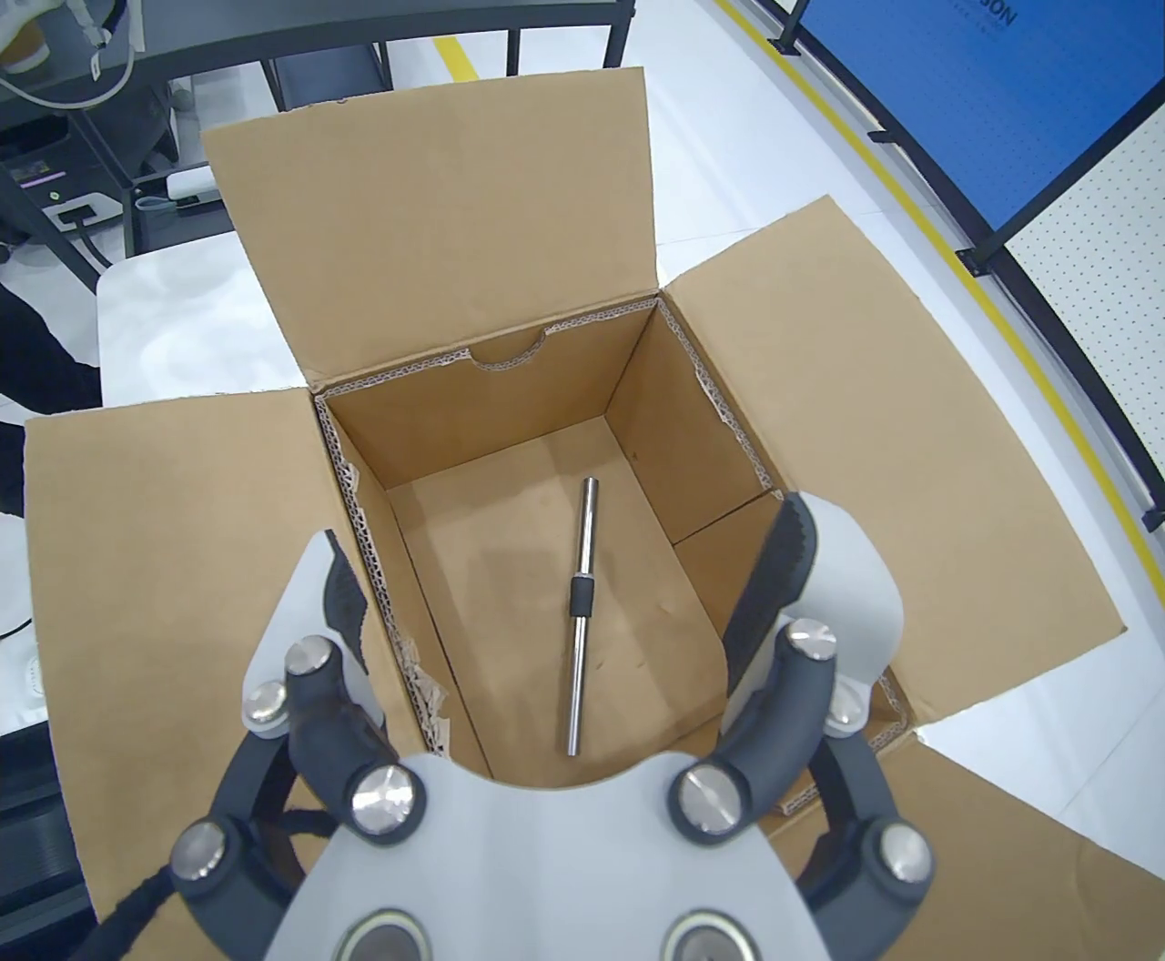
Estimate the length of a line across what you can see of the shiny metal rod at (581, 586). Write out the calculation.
Physical size ~ 21.6 cm
Edges: (571, 756), (589, 476)
Size in pixels = sqrt((589 - 571)**2 + (756 - 476)**2) = 281 px
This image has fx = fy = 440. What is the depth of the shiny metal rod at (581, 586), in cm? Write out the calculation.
Depth = focal length * physical size / size in pixels = 440 * 21.6 / 281 = 33.8 cm
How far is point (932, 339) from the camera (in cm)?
23.8
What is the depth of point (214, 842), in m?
0.062
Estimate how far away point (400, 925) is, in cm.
4.7
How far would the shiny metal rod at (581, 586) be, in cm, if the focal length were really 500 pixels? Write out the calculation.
Depth = focal length * physical size / size in pixels = 500 * 21.6 / 281 = 38.4 cm
